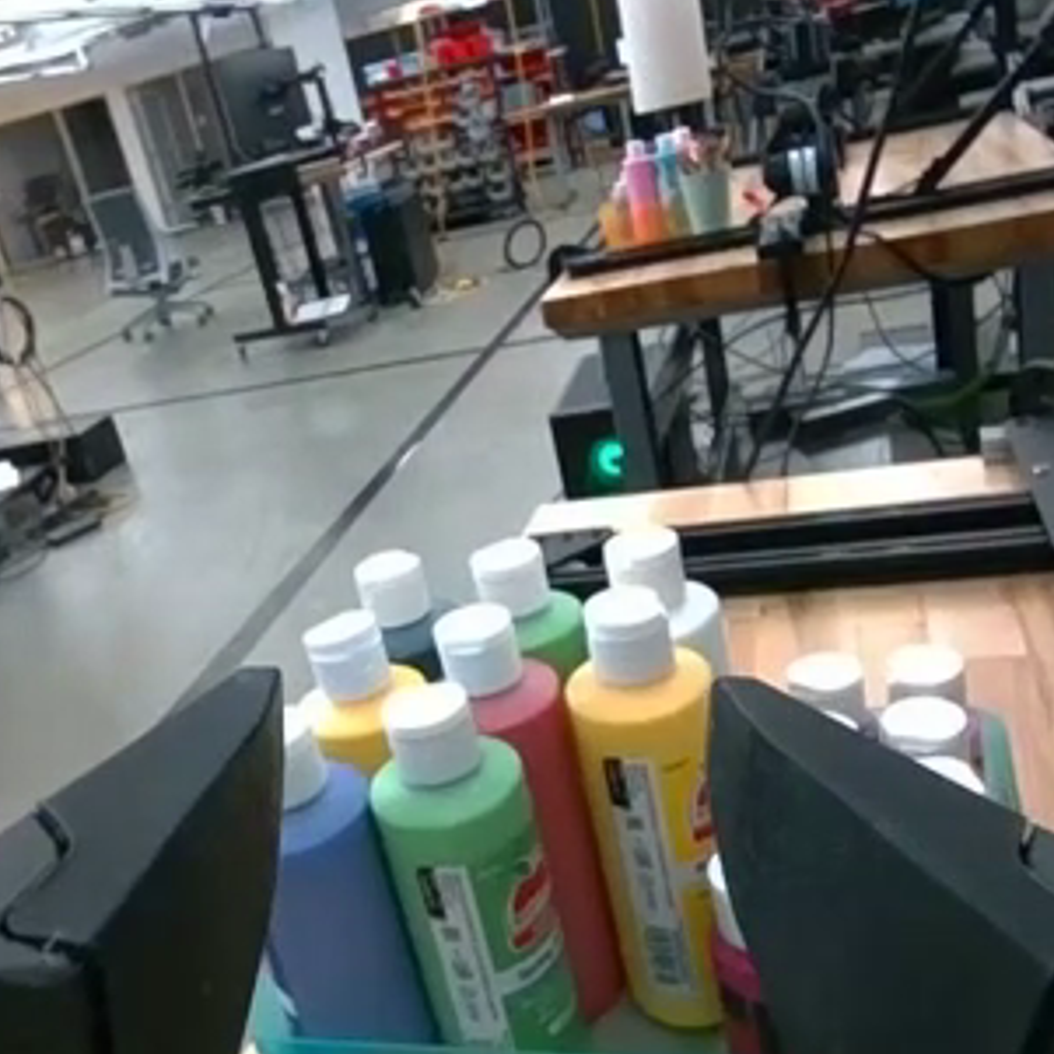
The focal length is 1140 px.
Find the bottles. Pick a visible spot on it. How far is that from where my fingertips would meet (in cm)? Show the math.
Where the fingertips would meet: at (508, 747), depth ≈ 11.0 cm
Bottles: at (498, 800), depth ≈ 34.1 cm
Ahead = object depth - fingertip depth = 34.1 - 11.0 = 23.1 cm
Right of the fingertips ≈ 1.9 cm
Down from the fingertips ≈ 5.7 cm
Distance = √(ahead² + right² + down²) = √(23.1² + 1.9² + 5.7²) = 23.9 cm
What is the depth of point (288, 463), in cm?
406.7
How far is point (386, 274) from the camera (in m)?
5.882
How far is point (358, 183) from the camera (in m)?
5.855
